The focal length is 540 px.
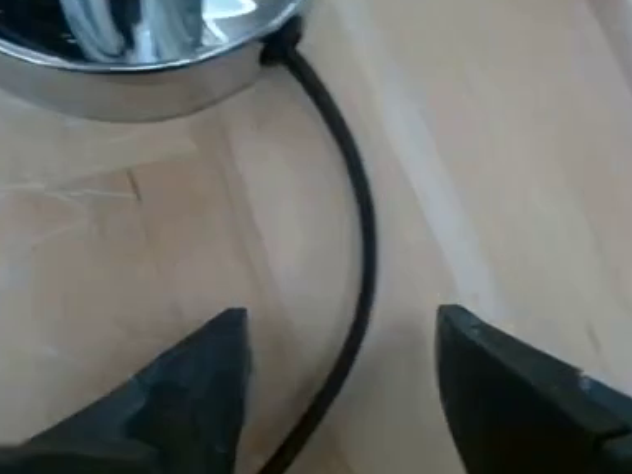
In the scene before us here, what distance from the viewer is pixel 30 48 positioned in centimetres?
9.9

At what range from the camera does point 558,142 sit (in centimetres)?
14.0

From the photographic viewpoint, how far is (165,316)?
105mm

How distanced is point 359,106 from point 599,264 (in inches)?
2.75

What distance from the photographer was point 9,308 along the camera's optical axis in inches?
3.89

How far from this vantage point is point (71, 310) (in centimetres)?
10.1

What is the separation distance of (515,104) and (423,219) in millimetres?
43

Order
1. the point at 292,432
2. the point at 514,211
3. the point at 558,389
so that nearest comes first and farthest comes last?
the point at 558,389, the point at 292,432, the point at 514,211

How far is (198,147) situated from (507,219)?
0.075 metres

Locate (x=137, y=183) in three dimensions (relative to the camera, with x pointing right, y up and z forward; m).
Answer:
(-0.038, 0.011, 0.112)

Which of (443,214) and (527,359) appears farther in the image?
(443,214)

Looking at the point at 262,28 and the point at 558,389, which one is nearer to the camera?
the point at 558,389

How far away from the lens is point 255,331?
10.8 cm

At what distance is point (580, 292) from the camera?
129 millimetres

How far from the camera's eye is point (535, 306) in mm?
125

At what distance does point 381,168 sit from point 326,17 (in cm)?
4.3

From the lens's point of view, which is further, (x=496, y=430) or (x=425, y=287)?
(x=425, y=287)

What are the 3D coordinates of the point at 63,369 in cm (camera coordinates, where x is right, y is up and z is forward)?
(-4.8, -2.5, 9.8)

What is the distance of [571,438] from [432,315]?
5.7 cm

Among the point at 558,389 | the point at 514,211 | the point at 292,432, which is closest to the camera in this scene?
the point at 558,389

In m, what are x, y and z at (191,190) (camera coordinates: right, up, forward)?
(-0.027, 0.010, 0.114)

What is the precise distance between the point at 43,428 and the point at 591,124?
147 mm

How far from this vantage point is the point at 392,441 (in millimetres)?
109
